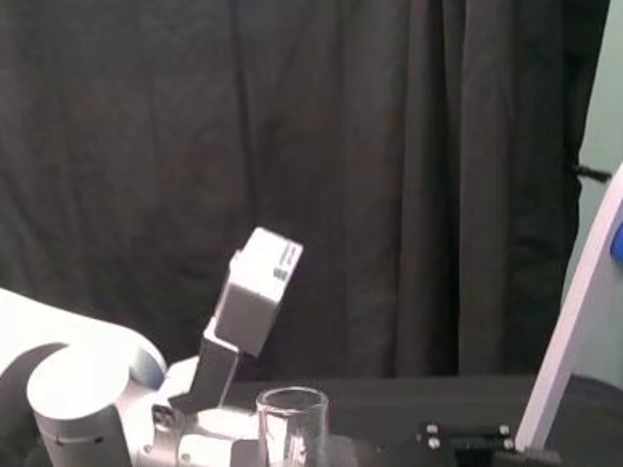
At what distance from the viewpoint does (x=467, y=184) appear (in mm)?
858

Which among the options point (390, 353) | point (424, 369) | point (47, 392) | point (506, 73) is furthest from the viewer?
point (390, 353)

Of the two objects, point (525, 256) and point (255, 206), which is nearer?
point (525, 256)

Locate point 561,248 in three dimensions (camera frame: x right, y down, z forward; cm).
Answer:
(32.7, 2.0, 86.5)

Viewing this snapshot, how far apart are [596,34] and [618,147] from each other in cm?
26.0

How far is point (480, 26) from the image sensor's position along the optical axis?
0.819 metres

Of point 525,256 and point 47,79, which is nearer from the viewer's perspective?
point 525,256

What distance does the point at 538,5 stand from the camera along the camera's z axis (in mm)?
816

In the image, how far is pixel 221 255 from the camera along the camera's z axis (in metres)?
1.238

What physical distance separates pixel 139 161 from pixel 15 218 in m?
0.305

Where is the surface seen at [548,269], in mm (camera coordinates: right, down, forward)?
(308, 48, 859)

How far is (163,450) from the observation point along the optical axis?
341 mm

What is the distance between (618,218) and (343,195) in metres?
0.729

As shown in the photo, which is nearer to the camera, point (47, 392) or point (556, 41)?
point (47, 392)

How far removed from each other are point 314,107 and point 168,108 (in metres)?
0.278

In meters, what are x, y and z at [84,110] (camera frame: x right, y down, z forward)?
(-0.444, -0.242, 1.206)

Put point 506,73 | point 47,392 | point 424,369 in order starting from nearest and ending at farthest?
point 47,392, point 506,73, point 424,369

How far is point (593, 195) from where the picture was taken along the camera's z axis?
1137 mm

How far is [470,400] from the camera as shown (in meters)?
0.675

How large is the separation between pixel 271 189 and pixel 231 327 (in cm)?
92.4

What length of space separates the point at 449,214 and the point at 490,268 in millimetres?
155

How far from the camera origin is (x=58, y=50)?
118.8 centimetres

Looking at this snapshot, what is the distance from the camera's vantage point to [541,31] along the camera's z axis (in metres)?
0.823
